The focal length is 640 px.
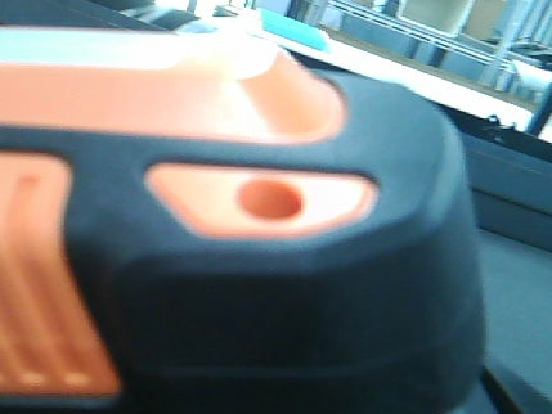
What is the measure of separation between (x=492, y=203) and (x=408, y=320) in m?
0.721

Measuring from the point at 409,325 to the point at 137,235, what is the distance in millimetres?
27

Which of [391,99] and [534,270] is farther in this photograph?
[534,270]

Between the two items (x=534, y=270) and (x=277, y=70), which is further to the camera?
(x=534, y=270)

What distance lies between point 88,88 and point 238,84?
1.7cm

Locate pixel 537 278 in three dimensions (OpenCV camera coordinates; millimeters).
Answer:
(264, 73, 664)

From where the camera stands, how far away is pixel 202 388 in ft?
0.204

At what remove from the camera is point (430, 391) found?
0.065 m

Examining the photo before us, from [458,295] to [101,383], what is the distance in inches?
1.47

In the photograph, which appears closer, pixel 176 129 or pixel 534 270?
pixel 176 129

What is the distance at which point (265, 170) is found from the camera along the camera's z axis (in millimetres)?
64

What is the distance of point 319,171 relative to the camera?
2.54 inches

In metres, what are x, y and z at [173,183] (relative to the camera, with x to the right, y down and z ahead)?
(-0.010, -0.002, 0.062)

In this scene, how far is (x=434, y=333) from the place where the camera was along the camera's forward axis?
6.3cm

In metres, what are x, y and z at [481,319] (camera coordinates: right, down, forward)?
(0.023, 0.013, 0.072)

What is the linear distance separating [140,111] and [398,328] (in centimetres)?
3.5

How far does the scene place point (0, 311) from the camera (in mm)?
62

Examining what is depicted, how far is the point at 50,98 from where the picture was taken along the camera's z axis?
0.225 feet

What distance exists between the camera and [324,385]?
0.062 metres

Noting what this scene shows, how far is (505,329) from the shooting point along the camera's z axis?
52.5 cm
